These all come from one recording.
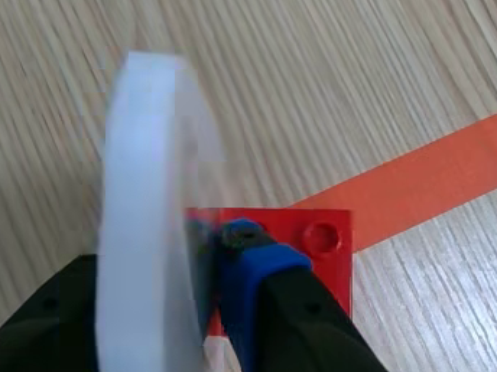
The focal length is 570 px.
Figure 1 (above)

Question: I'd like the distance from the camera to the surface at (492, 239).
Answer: ~6.4 inches

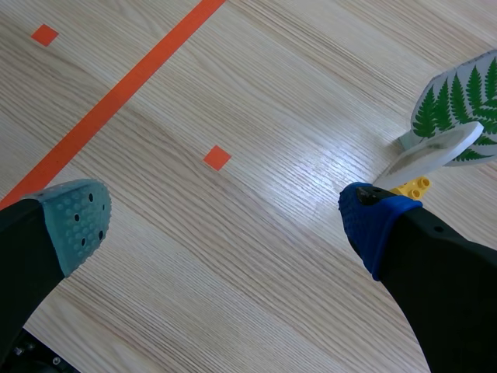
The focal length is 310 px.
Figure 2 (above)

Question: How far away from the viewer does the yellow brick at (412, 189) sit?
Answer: ~11.4 inches

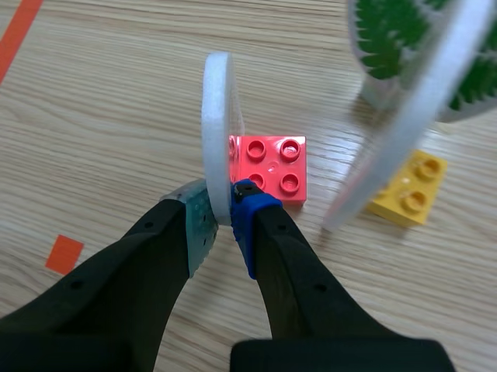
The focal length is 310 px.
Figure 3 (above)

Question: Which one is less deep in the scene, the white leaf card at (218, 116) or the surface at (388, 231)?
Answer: the white leaf card at (218, 116)

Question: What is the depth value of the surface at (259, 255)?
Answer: ~3.9 inches

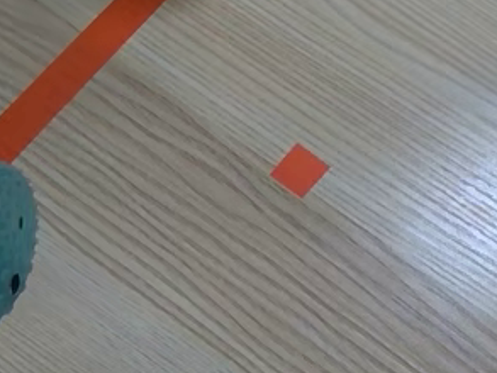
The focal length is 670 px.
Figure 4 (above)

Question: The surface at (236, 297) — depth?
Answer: ~11.4 inches

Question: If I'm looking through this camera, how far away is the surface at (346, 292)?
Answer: ~11.3 inches

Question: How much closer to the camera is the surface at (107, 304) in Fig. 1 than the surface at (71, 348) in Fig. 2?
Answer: 6.5 inches

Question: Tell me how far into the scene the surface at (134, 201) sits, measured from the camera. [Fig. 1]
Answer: ~3.1 inches

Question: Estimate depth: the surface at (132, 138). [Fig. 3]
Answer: ~7.5 inches

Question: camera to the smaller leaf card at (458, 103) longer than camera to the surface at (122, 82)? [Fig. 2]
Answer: no

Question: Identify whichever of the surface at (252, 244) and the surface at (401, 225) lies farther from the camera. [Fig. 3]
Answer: the surface at (401, 225)

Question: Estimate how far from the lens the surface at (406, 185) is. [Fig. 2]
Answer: ~11.3 inches

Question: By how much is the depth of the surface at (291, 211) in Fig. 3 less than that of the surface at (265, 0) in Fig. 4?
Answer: 6.7 inches

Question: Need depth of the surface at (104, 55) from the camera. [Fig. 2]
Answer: ~12.2 inches

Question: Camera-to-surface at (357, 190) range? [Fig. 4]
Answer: ~11.9 inches

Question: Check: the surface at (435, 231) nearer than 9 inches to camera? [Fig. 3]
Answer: yes

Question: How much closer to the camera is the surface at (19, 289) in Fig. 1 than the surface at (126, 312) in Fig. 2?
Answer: 3.7 inches

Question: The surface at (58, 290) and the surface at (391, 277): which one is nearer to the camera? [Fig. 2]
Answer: the surface at (391, 277)

